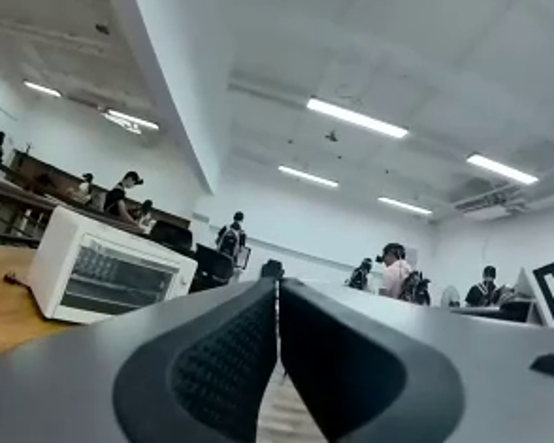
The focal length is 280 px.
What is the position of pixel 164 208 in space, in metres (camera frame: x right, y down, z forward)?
(-2.273, -0.205, 5.644)

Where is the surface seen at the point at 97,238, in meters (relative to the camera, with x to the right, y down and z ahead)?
(-0.448, 0.062, 0.665)

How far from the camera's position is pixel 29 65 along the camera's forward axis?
434.8 cm

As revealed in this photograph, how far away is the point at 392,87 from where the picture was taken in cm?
333.6

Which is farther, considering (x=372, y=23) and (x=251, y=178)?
(x=251, y=178)

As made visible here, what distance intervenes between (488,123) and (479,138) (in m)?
0.42

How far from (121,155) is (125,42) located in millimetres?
2567

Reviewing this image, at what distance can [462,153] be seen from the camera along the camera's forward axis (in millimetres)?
4366

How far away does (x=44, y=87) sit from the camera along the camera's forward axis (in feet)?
15.04

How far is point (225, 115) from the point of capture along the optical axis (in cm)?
451.8

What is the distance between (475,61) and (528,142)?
2111 millimetres

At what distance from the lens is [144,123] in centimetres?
511.2

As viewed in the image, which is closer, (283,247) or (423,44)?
(423,44)

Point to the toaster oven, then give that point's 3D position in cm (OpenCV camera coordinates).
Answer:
(114,268), at (-43.2, 14.3, 72.6)

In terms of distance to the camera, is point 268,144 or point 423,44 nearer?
point 423,44

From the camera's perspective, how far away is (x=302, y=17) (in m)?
2.60

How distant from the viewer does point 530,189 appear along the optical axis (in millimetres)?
4049

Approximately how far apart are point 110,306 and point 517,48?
3925 millimetres
